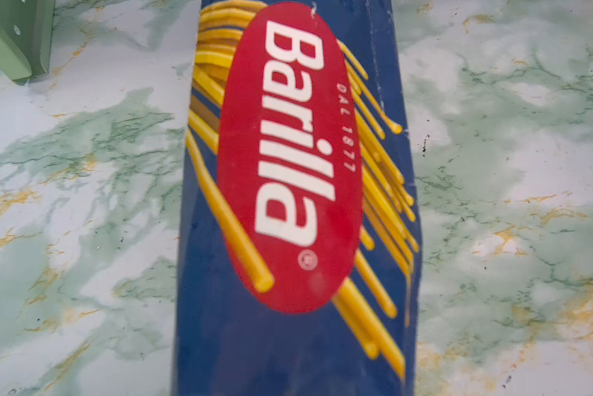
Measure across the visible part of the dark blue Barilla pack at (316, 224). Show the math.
Physical size ≈ 5.3 cm
Opposite edges: (181, 221), (419, 228)
Apparent size = sqrt((419 - 181)^2 + (228 - 221)^2) = 238 px
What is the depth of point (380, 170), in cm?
9.3
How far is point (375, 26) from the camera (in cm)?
12.3
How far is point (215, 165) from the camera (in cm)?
8.4
